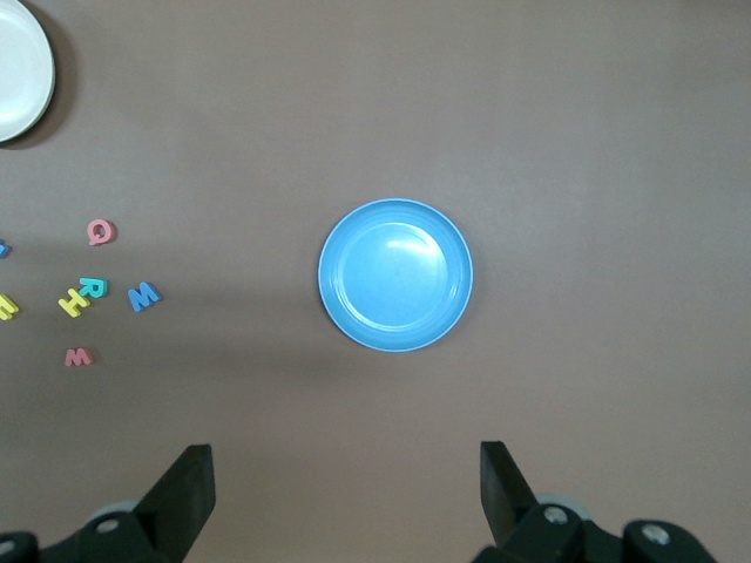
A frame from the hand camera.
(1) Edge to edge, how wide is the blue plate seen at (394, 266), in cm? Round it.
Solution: Best guess: 20 centimetres.
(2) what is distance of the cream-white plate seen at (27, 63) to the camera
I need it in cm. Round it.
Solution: Somewhere near 60 centimetres.
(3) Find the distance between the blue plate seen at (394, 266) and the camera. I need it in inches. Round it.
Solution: Close to 24 inches.
